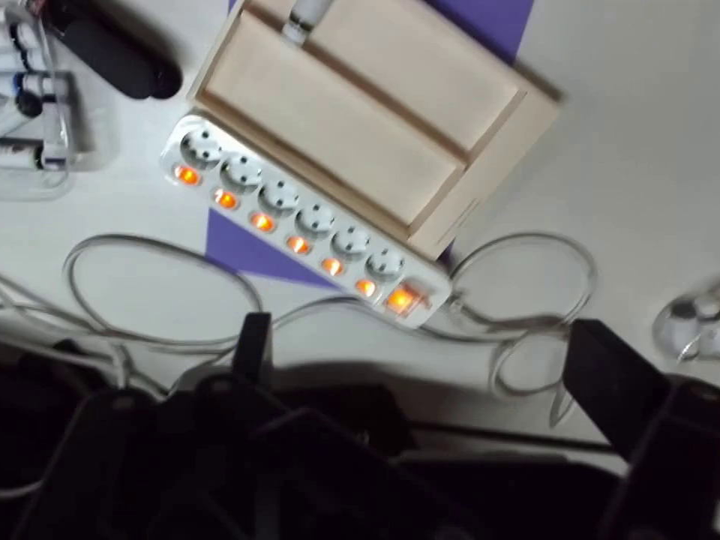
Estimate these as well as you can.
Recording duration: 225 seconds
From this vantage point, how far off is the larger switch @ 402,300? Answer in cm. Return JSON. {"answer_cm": 57.8}
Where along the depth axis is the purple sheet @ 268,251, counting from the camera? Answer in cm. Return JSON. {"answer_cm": 58.8}
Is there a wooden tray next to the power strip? Yes, there is.
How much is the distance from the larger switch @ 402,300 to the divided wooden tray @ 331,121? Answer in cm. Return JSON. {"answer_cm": 19.5}
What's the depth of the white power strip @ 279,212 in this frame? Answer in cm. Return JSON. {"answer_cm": 53.5}
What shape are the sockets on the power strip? The sockets are round.
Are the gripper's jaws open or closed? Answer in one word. Open
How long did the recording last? The recording lasted 225 seconds.
